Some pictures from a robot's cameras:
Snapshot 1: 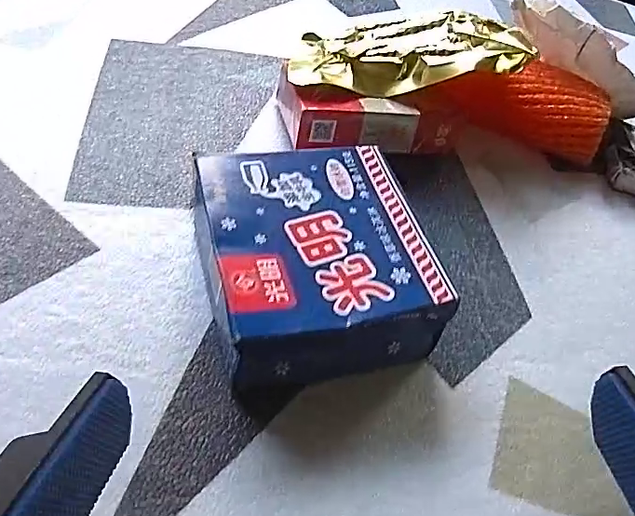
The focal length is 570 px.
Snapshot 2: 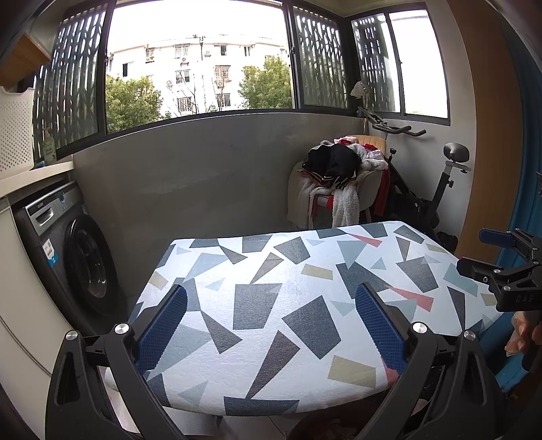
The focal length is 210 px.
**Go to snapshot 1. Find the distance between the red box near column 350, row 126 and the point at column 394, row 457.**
15.8 centimeters

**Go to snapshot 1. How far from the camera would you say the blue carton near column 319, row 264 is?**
19.6 centimeters

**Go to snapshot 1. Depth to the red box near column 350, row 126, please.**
27.4 centimeters

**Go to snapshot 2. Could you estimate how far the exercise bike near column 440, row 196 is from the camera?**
106.9 centimeters

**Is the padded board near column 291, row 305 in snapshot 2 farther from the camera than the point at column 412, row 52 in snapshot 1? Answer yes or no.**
yes

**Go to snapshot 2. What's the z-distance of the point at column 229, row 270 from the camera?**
57.4 centimeters

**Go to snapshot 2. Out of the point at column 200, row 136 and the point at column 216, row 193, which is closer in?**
the point at column 200, row 136

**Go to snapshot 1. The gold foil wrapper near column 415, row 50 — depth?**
28.3 centimeters

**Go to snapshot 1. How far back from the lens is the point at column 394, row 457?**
19.4 centimeters

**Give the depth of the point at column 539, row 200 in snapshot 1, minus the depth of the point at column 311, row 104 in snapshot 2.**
-130.3 centimeters

